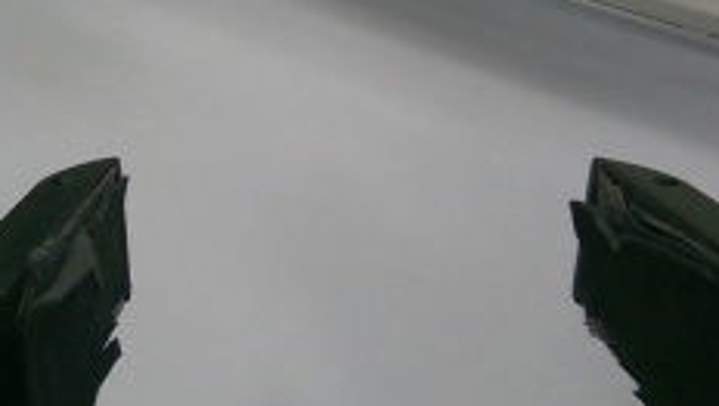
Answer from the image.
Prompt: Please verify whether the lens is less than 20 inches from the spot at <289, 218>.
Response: Yes.

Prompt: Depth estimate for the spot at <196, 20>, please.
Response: 13.0 inches.

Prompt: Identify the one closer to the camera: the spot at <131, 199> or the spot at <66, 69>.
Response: The spot at <131, 199>.

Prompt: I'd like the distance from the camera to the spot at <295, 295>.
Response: 9.4 inches.

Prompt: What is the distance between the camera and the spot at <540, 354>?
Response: 8.4 inches.

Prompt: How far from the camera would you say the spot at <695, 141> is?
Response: 9.6 inches.

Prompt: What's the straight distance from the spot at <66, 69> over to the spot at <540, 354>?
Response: 10.3 inches.

